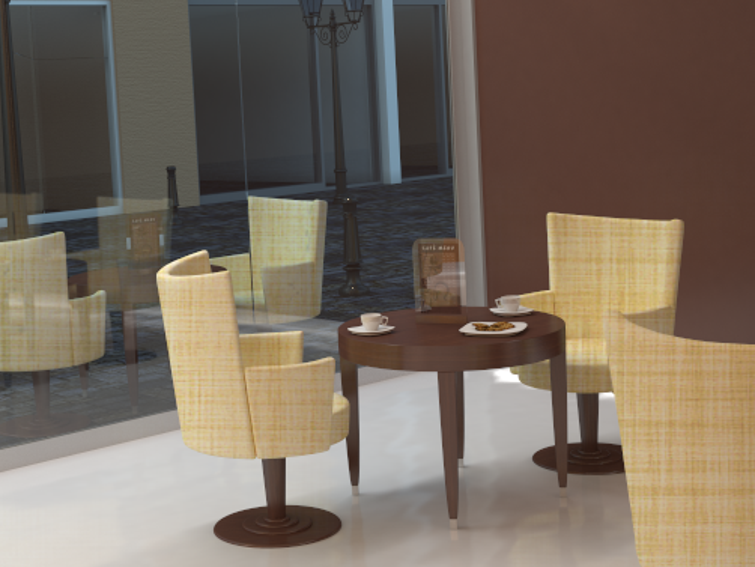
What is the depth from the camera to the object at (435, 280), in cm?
521.1
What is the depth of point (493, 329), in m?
4.971
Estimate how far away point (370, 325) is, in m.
5.069
